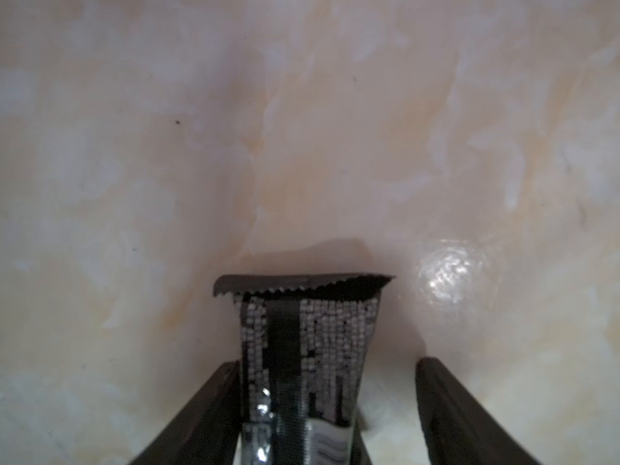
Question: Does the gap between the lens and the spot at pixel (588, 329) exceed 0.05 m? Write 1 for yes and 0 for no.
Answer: 1

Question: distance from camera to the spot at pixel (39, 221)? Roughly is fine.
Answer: 10 cm

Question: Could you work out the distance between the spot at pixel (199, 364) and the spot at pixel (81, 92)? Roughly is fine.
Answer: 10 cm

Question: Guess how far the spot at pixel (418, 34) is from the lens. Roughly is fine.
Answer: 8 cm

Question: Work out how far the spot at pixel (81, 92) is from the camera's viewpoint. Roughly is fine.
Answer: 10 cm

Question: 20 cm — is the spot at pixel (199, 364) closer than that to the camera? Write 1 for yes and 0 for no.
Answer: 1

